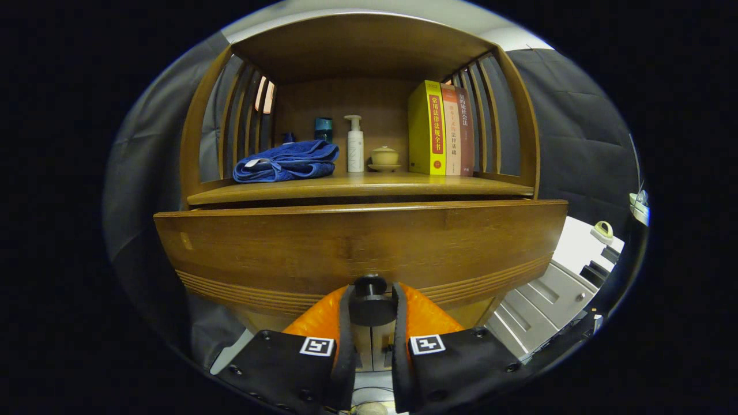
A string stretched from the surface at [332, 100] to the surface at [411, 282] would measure 24.2 inches.
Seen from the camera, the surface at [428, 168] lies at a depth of 16.4 inches.
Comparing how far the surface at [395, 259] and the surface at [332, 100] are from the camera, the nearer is the surface at [395, 259].
